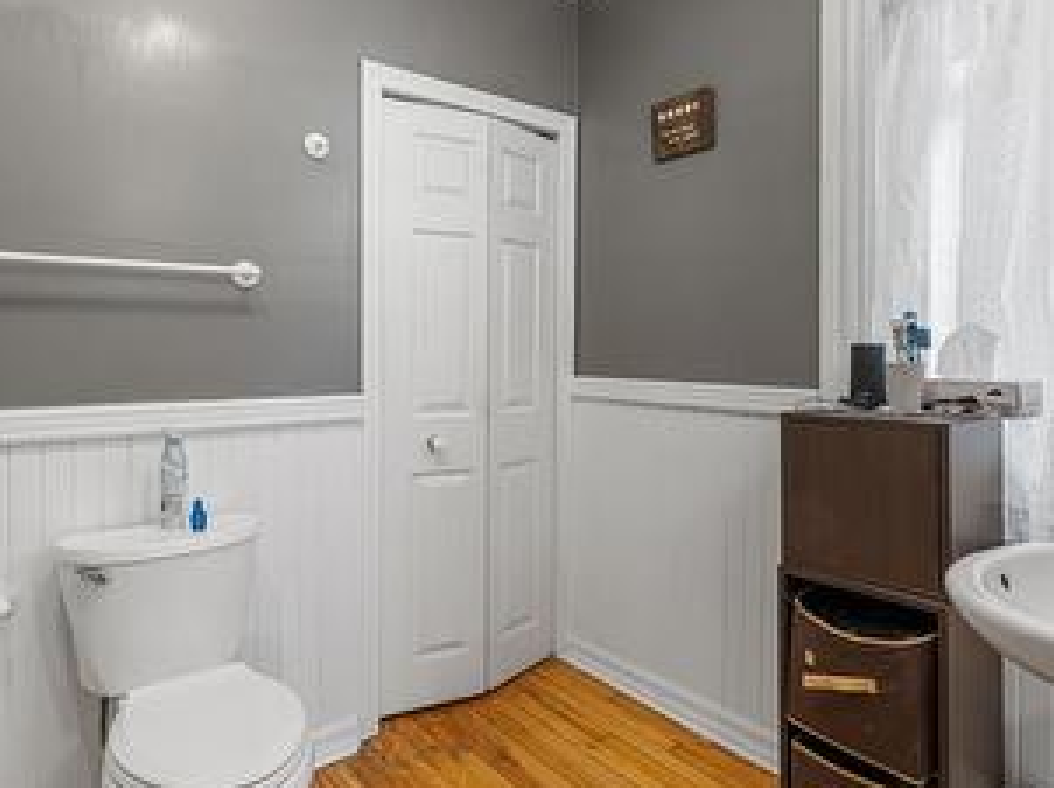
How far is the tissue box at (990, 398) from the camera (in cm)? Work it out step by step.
Edge pixels: (921, 395), (1044, 399)
Real size: about 26.1 cm
Size in the image = sqrt((1044 - 921)^2 + (399 - 395)^2) = 123 px
Focal length: about 740 px
Distance from the camera = focal length * real size / size in the image = 740 * 26.1 / 123 = 157.0 cm
